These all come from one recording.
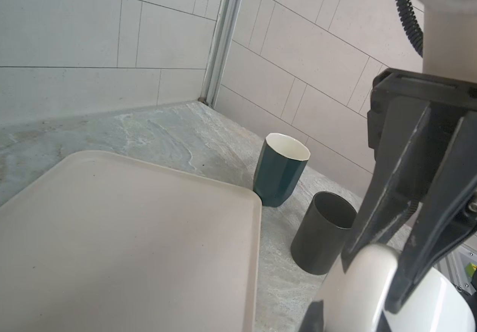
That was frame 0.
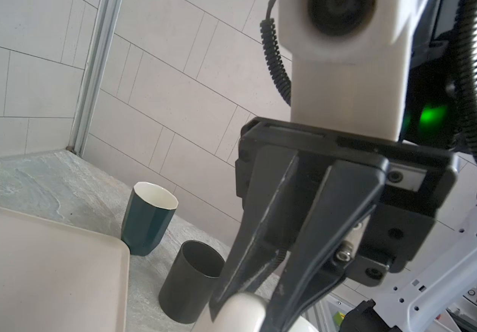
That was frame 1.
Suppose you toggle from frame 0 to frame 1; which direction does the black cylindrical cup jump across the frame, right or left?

Left.

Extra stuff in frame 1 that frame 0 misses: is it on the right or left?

Right.

